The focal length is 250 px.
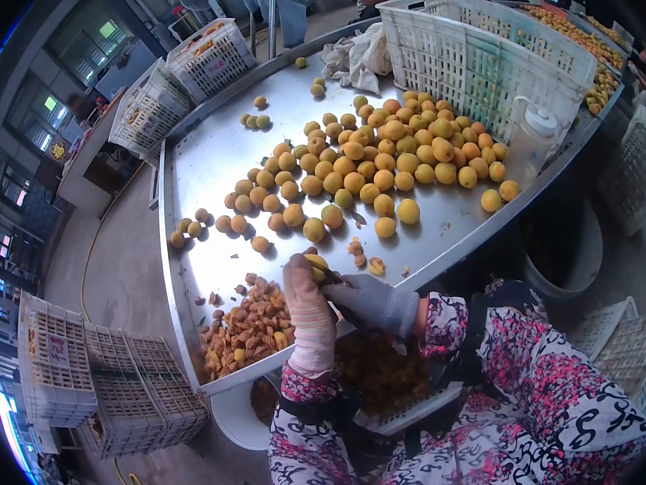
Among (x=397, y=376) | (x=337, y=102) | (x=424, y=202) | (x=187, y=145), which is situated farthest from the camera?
(x=187, y=145)

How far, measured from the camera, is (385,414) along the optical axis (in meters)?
0.52

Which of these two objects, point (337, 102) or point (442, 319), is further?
point (337, 102)

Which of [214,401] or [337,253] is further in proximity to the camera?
[214,401]

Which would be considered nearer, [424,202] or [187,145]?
[424,202]

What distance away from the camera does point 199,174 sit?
2.355 ft

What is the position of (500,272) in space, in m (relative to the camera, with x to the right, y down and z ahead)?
(0.477, 0.081, 0.537)

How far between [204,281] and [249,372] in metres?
0.27

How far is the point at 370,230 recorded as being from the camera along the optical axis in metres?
0.48

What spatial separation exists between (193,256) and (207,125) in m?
0.56

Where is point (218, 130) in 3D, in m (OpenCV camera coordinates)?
(-0.383, -0.409, 0.783)

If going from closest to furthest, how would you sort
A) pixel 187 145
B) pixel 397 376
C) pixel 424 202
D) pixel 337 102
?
pixel 424 202
pixel 397 376
pixel 337 102
pixel 187 145

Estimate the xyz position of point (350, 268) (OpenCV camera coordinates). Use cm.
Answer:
(5.3, 4.9, 46.5)

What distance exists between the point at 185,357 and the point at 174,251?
30.0cm

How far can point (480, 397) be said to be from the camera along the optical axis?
0.29 metres

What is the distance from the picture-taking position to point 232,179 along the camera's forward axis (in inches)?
25.67

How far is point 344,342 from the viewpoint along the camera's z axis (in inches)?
26.15

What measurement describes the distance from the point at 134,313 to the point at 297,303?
138.2 cm

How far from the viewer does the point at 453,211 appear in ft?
1.43

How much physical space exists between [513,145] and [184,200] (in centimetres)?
88.7

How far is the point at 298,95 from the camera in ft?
2.39

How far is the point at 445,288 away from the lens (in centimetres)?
55.6

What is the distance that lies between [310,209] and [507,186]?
0.43m
